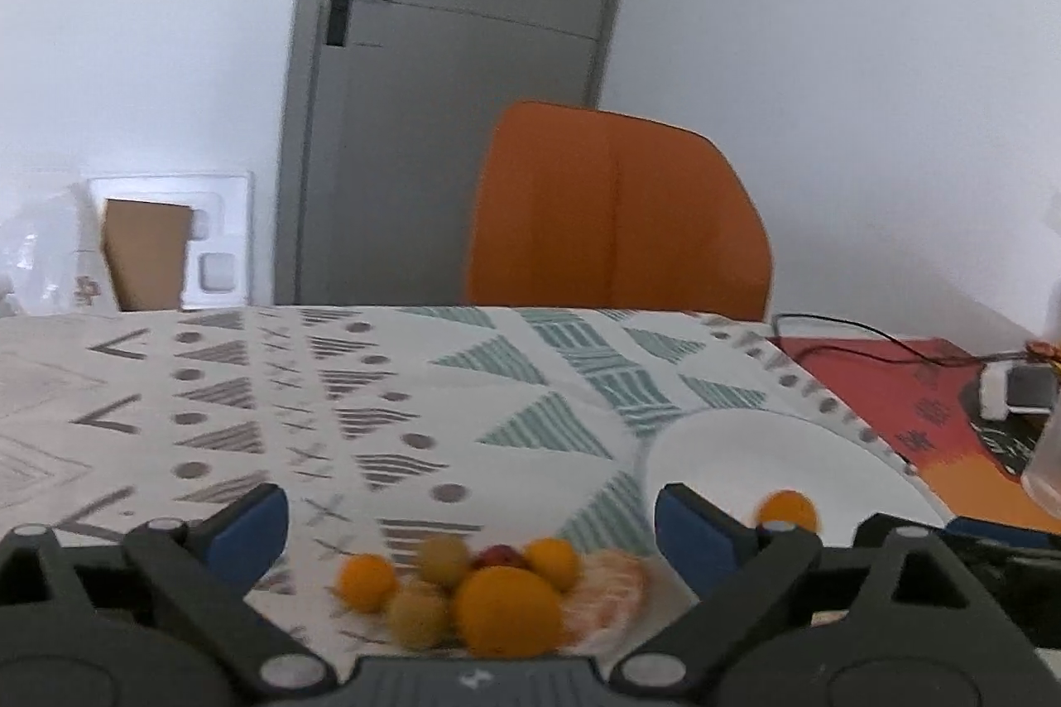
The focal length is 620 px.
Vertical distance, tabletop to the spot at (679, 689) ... 14.9cm
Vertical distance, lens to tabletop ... 20.4cm
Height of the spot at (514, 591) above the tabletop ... 2.5cm
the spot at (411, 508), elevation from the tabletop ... 0.0cm
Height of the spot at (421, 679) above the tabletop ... 14.6cm
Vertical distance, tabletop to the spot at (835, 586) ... 14.2cm
